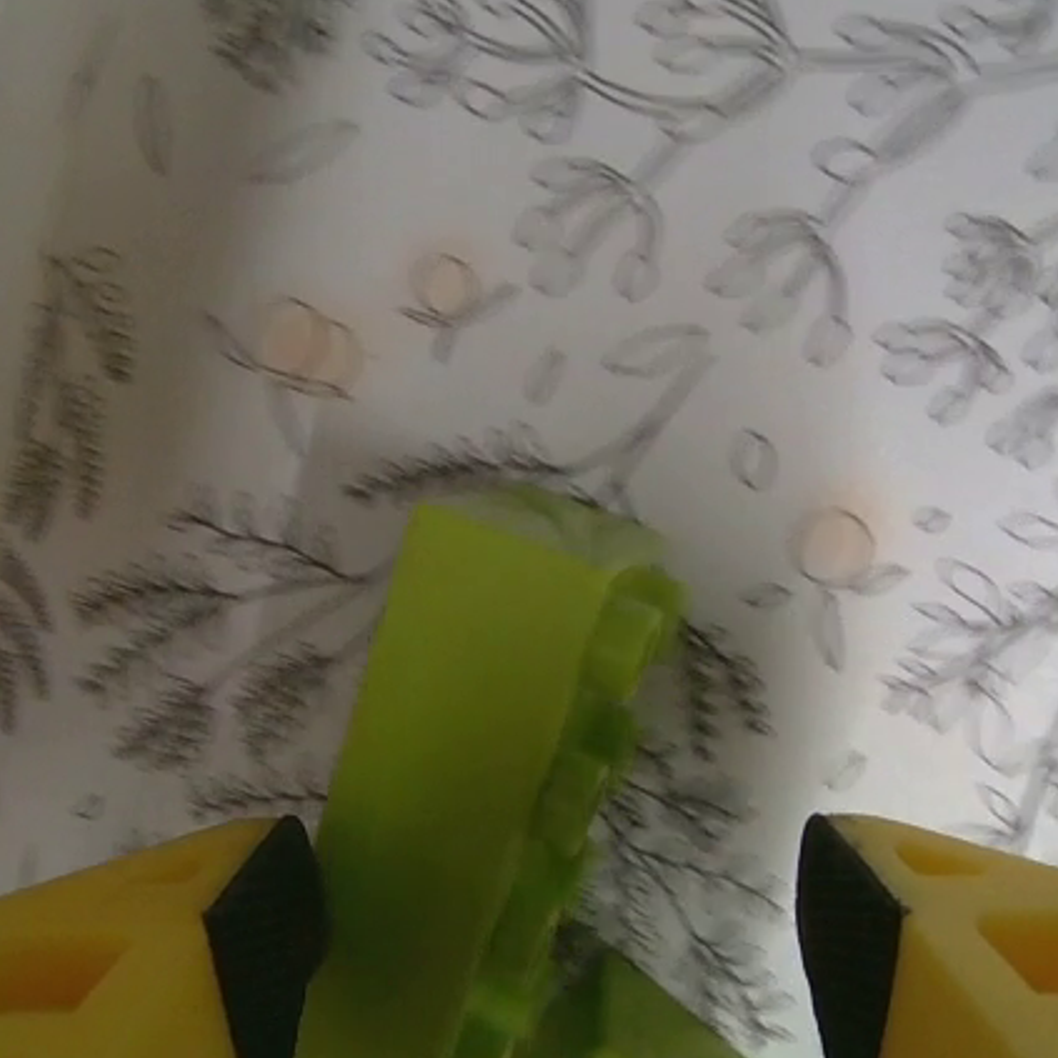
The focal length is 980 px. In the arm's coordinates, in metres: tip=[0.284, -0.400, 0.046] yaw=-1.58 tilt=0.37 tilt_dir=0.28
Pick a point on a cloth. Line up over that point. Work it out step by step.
Cloth: pixel (979, 283)
Where the gripper would land: (554, 863)
Offset right in the image ≈ 0.046 m
Offset up in the image ≈ 0.056 m
Image right, in the arm's axes = (cos(yaw), sin(yaw)) = (cos(-1.58), sin(-1.58)) = (-0.009, -1.000)
Image up, in the arm's axes = (-sin(yaw), cos(yaw)) = (1.000, -0.009)
Move = offset right · image right + offset up · image up = 0.046 · (-0.009, -1.000) + 0.056 · (1.000, -0.009) = (0.056, -0.047) m
Target = tip + move = (0.284, -0.400) + (0.056, -0.047) = (0.340, -0.447) m
Distance to move = √(0.056² + (-0.047)²) = 0.073 m
Already lined up (within 0.02 m)? 0.073 ≥ 0.02, so no
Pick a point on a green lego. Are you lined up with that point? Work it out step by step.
Green lego: pixel (478, 734)
Where the gripper would land: (554, 863)
Offset right in the image ≈ -0.006 m
Offset up in the image ≈ 0.014 m
Image right, in the arm's axes = (cos(yaw), sin(yaw)) = (cos(-1.58), sin(-1.58)) = (-0.009, -1.000)
Image up, in the arm's axes = (-sin(yaw), cos(yaw)) = (1.000, -0.009)
Move = offset right · image right + offset up · image up = -0.006 · (-0.009, -1.000) + 0.014 · (1.000, -0.009) = (0.014, 0.006) m
Target = tip + move = (0.284, -0.400) + (0.014, 0.006) = (0.298, -0.394) m
Distance to move = √(0.014² + 0.006²) = 0.015 m
Lined up (within 0.02 m)? 0.015 < 0.02, so yes
